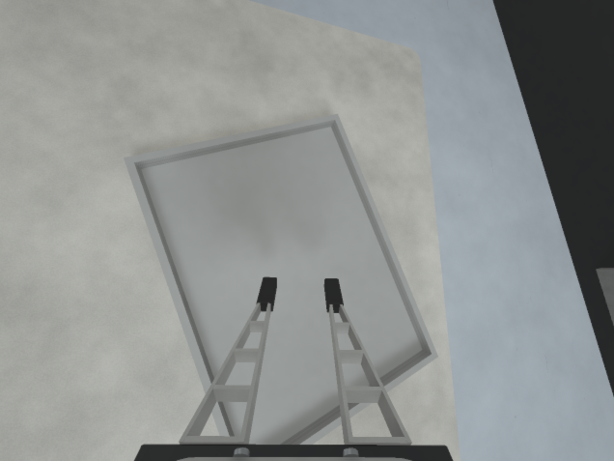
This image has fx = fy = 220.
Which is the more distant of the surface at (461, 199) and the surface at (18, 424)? surface at (461, 199)
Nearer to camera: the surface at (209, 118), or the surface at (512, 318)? surface at (209, 118)
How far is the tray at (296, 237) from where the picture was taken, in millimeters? 191
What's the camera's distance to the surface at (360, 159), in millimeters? 225
